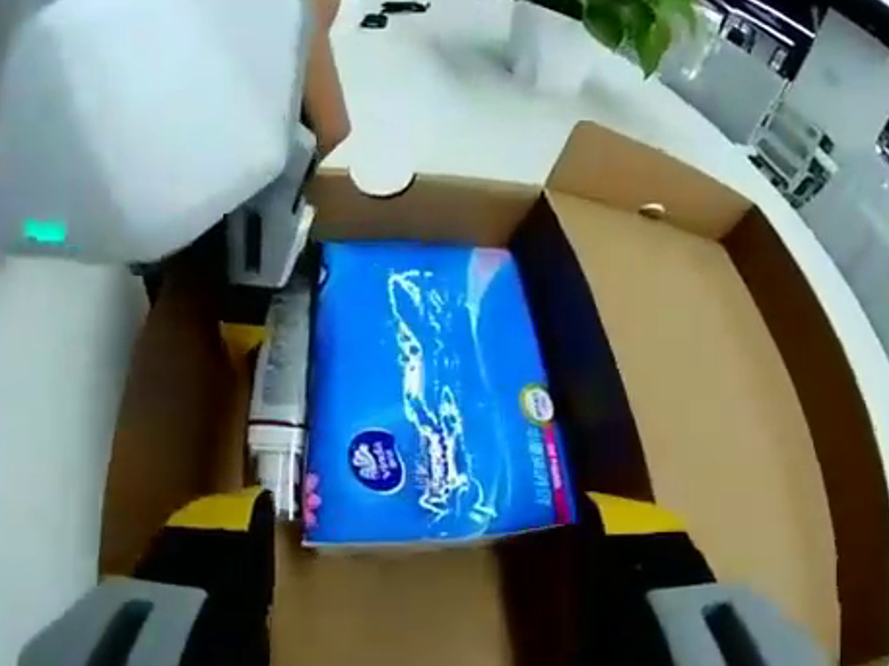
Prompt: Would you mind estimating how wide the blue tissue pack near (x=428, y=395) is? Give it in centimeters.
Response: around 9.2 cm

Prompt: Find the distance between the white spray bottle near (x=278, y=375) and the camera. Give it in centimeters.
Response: around 17.1 cm

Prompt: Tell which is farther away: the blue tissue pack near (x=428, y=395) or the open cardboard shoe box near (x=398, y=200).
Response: the open cardboard shoe box

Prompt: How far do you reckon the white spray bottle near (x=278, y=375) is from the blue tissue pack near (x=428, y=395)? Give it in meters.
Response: around 0.069 m

